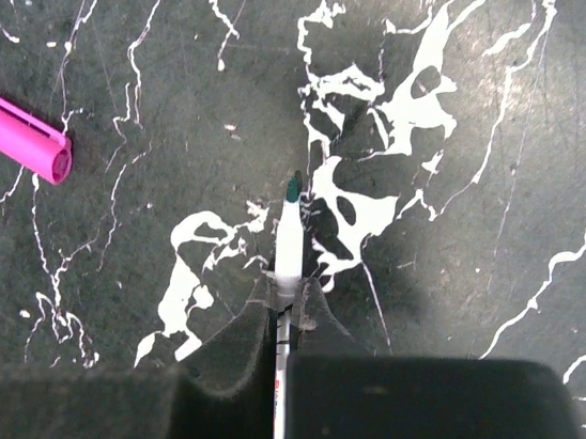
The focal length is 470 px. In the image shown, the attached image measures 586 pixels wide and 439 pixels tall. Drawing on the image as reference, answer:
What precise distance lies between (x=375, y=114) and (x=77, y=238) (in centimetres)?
11.0

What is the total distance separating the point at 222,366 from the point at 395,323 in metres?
0.087

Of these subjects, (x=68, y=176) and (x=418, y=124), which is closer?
(x=418, y=124)

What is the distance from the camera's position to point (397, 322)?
151 mm

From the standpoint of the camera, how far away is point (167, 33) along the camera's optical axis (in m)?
0.136

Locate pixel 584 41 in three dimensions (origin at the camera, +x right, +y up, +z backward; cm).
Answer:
(7.5, 4.6, -11.6)

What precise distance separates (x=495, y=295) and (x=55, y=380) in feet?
0.443

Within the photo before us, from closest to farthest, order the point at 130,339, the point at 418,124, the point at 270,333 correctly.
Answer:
the point at 270,333, the point at 418,124, the point at 130,339

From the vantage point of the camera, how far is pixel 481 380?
3.2 cm

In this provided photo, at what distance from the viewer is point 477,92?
125 mm

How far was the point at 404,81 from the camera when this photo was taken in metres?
0.128

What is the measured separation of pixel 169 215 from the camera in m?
0.154

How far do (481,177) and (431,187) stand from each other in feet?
0.047

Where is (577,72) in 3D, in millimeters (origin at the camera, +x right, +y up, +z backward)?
(75, 39, -118)

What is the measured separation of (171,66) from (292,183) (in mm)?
49

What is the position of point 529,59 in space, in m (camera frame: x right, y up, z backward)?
(0.062, 0.042, -0.120)

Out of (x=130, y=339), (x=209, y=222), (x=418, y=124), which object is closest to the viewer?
(x=418, y=124)

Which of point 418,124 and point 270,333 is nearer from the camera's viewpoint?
point 270,333

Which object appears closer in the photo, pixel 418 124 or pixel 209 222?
pixel 418 124

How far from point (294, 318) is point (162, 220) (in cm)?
7.1

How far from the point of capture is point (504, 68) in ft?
0.399

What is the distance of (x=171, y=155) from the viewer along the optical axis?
0.484 feet

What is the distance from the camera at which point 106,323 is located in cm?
17.3
